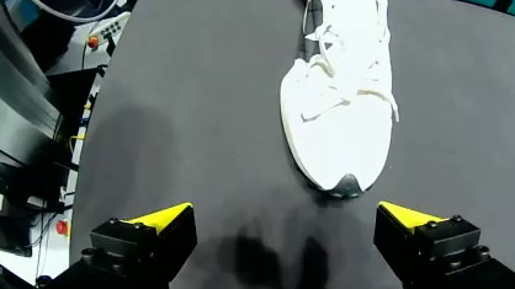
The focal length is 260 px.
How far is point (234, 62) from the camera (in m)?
0.312
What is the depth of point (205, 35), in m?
0.334
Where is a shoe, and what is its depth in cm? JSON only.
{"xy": [338, 107], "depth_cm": 21.7}
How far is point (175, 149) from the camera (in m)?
0.255
